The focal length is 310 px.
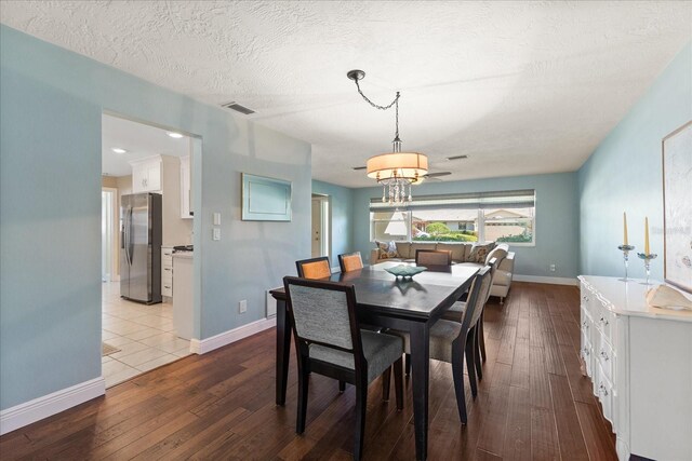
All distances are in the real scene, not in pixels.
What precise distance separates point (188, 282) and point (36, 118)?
71.0 inches

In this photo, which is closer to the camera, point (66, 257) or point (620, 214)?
point (66, 257)

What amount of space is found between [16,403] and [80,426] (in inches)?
15.3

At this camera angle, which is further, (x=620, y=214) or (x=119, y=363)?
(x=620, y=214)

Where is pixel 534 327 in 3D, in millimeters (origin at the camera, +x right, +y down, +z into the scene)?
(2185, 1127, 3559)

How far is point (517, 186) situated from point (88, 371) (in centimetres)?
747

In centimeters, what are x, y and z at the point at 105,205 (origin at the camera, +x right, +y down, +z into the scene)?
(-514, -53, 656)

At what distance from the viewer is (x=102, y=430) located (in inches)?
69.4

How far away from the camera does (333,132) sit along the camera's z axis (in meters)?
3.71

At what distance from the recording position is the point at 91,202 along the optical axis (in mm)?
2117

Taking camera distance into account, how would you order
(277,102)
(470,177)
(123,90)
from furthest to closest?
(470,177), (277,102), (123,90)

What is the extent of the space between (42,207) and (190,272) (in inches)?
55.1

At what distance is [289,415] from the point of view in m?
1.91

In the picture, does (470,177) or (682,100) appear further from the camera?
(470,177)

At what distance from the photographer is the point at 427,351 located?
5.12 ft

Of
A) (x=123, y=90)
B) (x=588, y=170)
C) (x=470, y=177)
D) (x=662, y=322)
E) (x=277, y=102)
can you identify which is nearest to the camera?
(x=662, y=322)

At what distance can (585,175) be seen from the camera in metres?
5.34

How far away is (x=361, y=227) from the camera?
8.72m

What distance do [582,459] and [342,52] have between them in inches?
104

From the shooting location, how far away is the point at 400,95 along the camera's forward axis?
2.70 meters

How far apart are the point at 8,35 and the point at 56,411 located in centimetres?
227

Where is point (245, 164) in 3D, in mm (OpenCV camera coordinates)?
(-1062, -701, 3264)

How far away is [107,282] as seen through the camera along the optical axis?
634 centimetres
